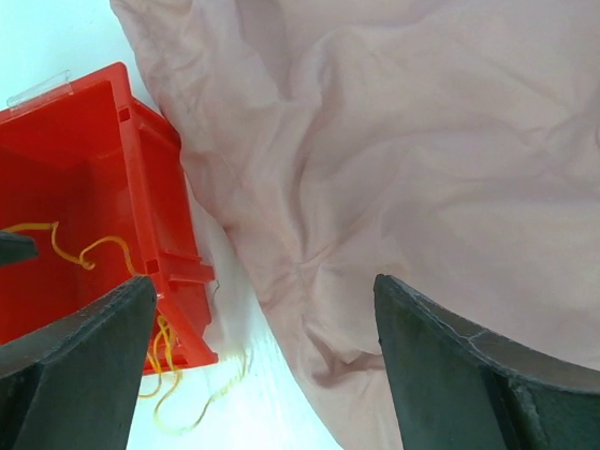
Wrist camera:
Along the camera's viewing axis, the spot at (x=54, y=191) is 328 millimeters out.
Along the camera's viewing axis, the spot at (x=458, y=194) is 250 millimeters out.
Along the camera's viewing axis, the spot at (x=263, y=177) is 270 millimeters out.
Along the camera's viewing axis, the spot at (x=230, y=153) is 280 millimeters out.
Along the camera's viewing axis, the spot at (x=428, y=275) is 230 millimeters out.
Along the camera's viewing axis, the spot at (x=25, y=114) is 274 millimeters out.
Relative to the camera, the spot at (x=146, y=76) sits at a depth of 296 millimeters.
distance from the spot at (x=230, y=153) to the spot at (x=146, y=76) is roughly 80 millimeters
